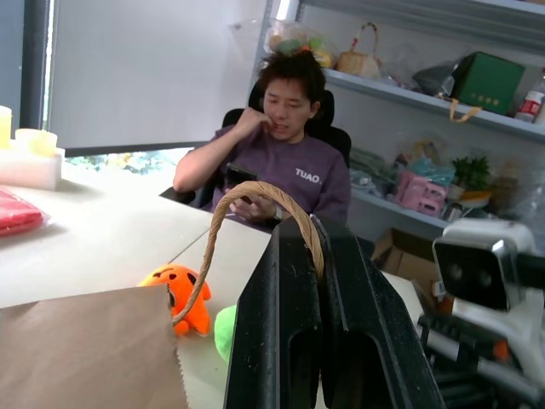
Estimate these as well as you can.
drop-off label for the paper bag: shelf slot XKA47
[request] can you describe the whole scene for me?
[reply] a black gripper reaches over a white table with brown paper and a couple of bright little items on it. someone in a purple shirt sits in a black chair on the far side, looking down at a phone. behind them are metal shelves packed with boxes, bags and other odds and ends.
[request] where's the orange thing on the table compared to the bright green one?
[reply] the orange thing is just to the left of the bright green one.
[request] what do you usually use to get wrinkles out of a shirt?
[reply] an iron or a steamer
[request] Along the viewing direction, how far away is the surface at x=311, y=204? In cm, please.
[reply] About 104.8 cm.
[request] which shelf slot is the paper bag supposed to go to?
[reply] the paper bag should go to shelf slot XKA47.
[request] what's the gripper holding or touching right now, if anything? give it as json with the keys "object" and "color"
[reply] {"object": "twisted cord handle", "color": "tan"}
